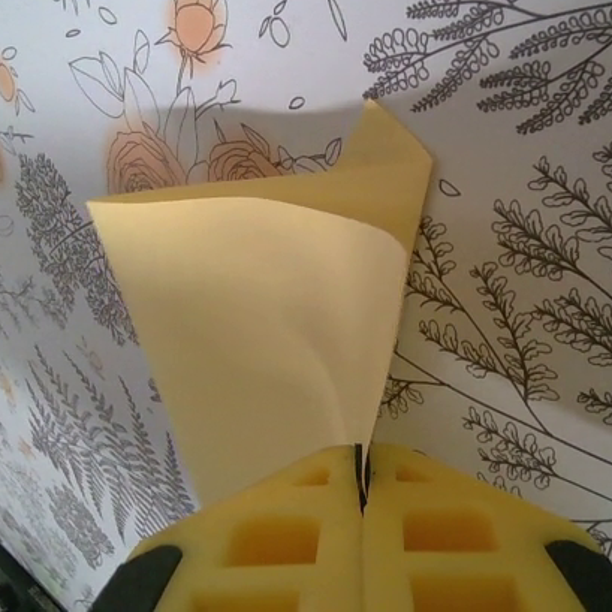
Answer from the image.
end effector advance needed to reach the sheet seen at (261, 328) ... 2.0 in.
lateral correction for the sheet seen at (261, 328) ... Left.
